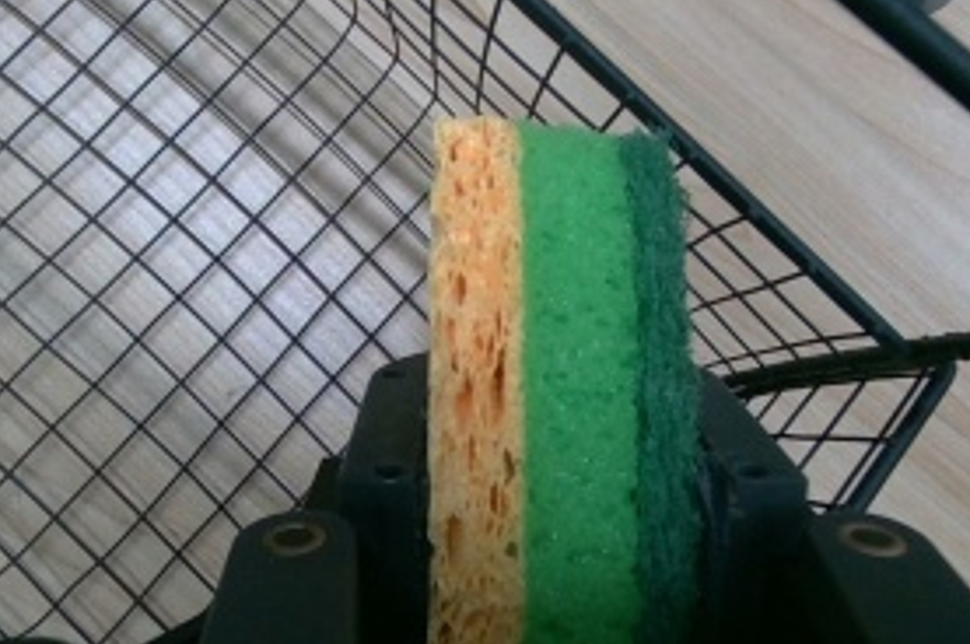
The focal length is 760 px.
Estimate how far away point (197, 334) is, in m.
0.173
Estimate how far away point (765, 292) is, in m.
0.195
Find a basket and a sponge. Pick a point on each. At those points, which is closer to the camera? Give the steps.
Basket: at (82, 148), depth ~ 17.4 cm
Sponge: at (562, 365), depth ~ 7.3 cm
Depths: 7.3 < 17.4
Closer: sponge
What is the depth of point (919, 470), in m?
0.194
